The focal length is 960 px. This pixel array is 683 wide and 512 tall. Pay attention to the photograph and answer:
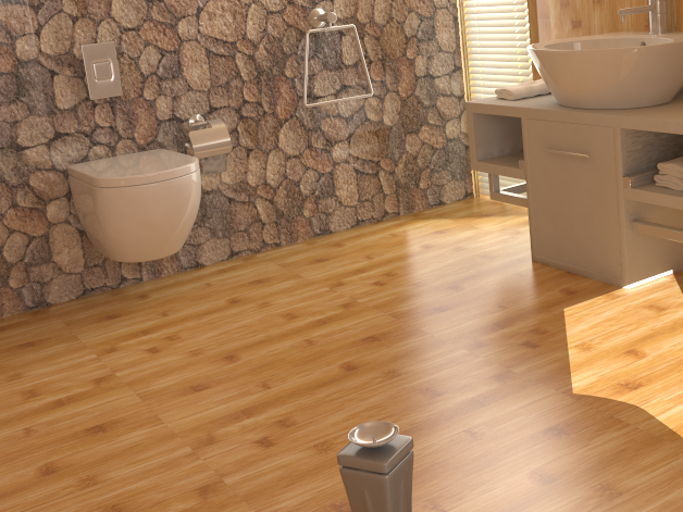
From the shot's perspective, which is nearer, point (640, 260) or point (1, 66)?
point (640, 260)

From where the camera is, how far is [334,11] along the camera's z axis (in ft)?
13.1

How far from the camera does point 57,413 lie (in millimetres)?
2716

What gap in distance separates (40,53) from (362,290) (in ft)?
4.66

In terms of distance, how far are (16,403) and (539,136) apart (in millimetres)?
1859

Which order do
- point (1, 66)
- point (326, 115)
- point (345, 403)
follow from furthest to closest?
point (326, 115)
point (1, 66)
point (345, 403)

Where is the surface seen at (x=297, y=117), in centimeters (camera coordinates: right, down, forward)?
(-18, -57, 400)

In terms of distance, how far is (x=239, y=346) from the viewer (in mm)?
3035

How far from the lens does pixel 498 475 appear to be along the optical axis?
209cm

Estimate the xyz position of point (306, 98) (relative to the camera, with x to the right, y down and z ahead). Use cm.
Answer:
(-14, -64, 388)

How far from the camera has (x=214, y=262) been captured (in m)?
3.95

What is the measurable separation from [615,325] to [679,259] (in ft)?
1.75

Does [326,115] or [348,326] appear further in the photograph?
[326,115]

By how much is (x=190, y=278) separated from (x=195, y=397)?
1.16 metres

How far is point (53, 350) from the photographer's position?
3.21m

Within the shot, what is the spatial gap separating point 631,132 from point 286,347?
4.15ft

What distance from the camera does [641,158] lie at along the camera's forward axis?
3.01 metres

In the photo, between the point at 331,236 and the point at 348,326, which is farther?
the point at 331,236

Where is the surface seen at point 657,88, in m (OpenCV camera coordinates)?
(1.00, -0.53, 2.98)

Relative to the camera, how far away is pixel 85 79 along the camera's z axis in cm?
356

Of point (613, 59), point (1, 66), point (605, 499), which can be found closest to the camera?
point (605, 499)

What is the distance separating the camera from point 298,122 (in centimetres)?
401

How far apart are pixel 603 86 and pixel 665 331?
81 centimetres
